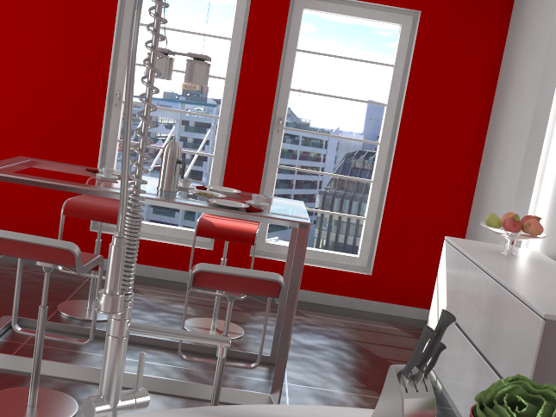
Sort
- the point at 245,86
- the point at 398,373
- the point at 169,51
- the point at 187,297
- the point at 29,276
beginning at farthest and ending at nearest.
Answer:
the point at 245,86
the point at 29,276
the point at 169,51
the point at 187,297
the point at 398,373

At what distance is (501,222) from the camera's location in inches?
180

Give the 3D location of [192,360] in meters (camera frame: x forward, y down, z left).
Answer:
(3.62, 0.73, 0.41)

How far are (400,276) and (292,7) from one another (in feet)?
7.58

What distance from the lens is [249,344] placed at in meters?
4.92

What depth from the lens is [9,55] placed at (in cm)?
591

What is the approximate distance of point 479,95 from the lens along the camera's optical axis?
6.01 meters

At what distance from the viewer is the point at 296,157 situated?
6180 mm

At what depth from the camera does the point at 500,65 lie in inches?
235

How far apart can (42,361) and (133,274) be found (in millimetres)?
2861

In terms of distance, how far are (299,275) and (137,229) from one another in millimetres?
2533

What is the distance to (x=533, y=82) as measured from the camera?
5185 millimetres

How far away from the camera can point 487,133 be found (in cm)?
603

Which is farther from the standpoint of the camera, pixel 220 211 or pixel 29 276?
pixel 29 276

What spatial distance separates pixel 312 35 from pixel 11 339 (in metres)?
3.25

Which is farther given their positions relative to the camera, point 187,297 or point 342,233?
point 342,233

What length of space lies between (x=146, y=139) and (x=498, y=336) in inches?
110

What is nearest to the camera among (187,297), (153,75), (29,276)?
(153,75)

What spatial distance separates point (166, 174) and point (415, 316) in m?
2.96

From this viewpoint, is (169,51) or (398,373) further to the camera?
(169,51)

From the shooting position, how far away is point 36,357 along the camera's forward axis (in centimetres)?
345

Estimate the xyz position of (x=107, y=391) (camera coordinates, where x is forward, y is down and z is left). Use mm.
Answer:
(1360, 329, 306)

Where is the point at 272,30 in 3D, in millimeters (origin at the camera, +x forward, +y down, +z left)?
(5914, -1369, 41)
